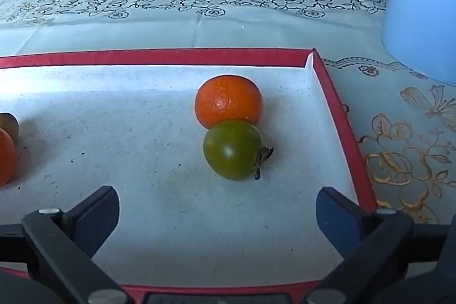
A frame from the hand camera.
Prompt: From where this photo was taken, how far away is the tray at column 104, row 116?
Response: 27.0 cm.

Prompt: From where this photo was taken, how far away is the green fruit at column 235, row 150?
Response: 20.1 cm.

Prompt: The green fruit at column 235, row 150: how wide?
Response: 3.5 cm.

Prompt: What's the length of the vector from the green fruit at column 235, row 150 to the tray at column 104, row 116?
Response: 11.7 cm.

